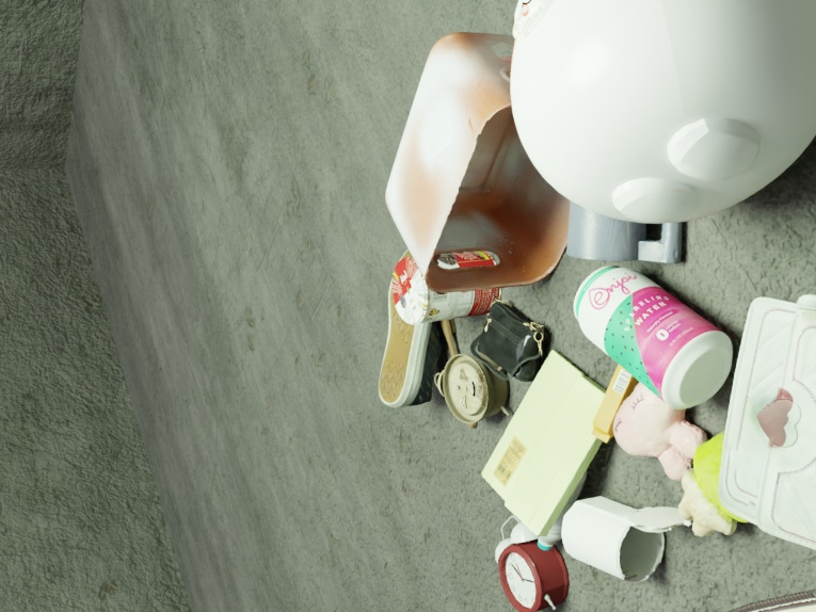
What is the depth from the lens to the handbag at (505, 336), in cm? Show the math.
Opposite edges: (484, 326), (545, 359)
Real size across the line of sight ~ 8.7 cm
Size in the image = sqrt((545 - 484)**2 + (359 - 326)**2) = 69 px
Focal length ~ 980 px
Depth = focal length * real size / size in the image = 980 * 8.7 / 69 = 123.6 cm
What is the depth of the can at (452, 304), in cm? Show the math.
Opposite edges: (392, 274), (488, 311)
Real size across the line of sight ~ 13.5 cm
Size in the image = sqrt((488 - 392)**2 + (311 - 274)**2) = 103 px
Depth = focal length * real size / size in the image = 980 * 13.5 / 103 = 128.4 cm
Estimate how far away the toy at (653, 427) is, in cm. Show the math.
Opposite edges: (618, 408), (693, 456)
Real size across the line of sight ~ 9.3 cm
Size in the image = sqrt((693 - 618)**2 + (456 - 408)**2) = 89 px
Depth = focal length * real size / size in the image = 980 * 9.3 / 89 = 102.4 cm
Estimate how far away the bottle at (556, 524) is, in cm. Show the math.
Opposite edges: (586, 476), (539, 548)
Real size across the line of sight ~ 10.5 cm
Size in the image = sqrt((586 - 539)**2 + (548 - 476)**2) = 86 px
Depth = focal length * real size / size in the image = 980 * 10.5 / 86 = 119.7 cm
